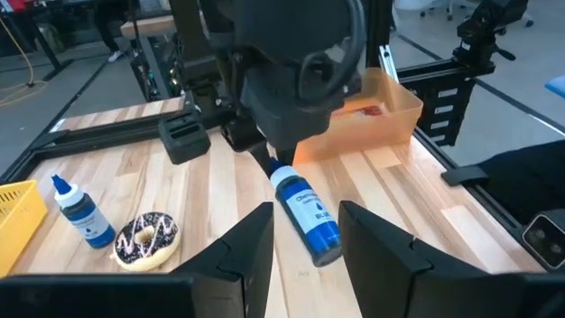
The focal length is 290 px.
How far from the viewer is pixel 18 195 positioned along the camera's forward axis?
0.453m

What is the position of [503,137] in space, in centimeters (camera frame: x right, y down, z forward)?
(141.9, -13.6, 186.3)

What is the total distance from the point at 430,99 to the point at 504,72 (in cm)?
255.8

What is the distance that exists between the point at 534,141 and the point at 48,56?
5.478 m

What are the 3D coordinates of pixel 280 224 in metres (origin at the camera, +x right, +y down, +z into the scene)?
(-0.003, 0.089, 0.397)

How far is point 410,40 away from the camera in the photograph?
3.325m

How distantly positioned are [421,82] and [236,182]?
46.6 centimetres

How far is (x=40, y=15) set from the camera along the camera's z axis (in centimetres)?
390.7

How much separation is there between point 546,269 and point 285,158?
0.297m

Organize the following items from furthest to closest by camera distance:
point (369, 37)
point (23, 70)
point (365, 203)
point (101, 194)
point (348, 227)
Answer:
point (23, 70), point (369, 37), point (101, 194), point (365, 203), point (348, 227)

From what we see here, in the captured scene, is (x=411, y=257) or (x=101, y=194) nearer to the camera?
(x=411, y=257)

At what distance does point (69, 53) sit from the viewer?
14.210ft

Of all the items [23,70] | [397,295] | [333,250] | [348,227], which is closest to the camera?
[397,295]

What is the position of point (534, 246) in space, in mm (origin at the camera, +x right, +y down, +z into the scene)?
(270, 93, 309)

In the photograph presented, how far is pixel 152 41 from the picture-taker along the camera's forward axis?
177.6cm

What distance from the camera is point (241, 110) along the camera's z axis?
0.227 meters

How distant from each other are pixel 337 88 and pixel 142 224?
325mm

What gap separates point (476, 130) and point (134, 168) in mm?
2124

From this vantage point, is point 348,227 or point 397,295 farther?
point 348,227

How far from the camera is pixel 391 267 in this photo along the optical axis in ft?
0.217

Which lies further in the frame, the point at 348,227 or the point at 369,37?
the point at 369,37

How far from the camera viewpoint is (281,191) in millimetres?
270

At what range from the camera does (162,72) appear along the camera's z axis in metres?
1.840
